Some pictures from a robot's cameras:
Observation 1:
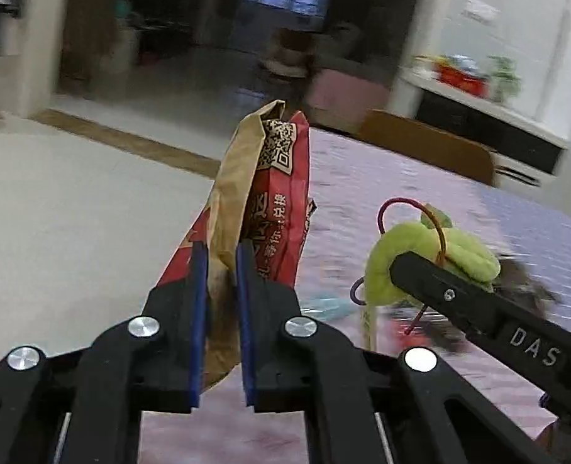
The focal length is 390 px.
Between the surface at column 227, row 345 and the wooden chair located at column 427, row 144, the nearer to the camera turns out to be the surface at column 227, row 345.
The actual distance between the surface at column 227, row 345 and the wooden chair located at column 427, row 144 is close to 3 feet.
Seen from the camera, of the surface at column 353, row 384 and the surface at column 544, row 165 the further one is the surface at column 544, row 165.
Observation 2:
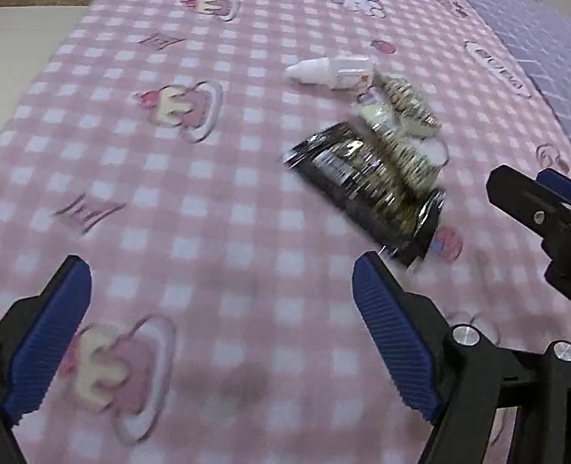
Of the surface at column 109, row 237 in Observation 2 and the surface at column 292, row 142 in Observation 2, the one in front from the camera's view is the surface at column 109, row 237 in Observation 2.
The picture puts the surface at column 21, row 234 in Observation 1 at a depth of 4 feet.
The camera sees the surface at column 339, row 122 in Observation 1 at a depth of 11 feet.
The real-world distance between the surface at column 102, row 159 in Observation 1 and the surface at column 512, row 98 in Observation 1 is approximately 7 feet.
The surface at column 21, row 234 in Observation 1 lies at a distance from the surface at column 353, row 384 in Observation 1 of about 5 feet.
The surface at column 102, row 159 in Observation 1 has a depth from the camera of 6 feet.
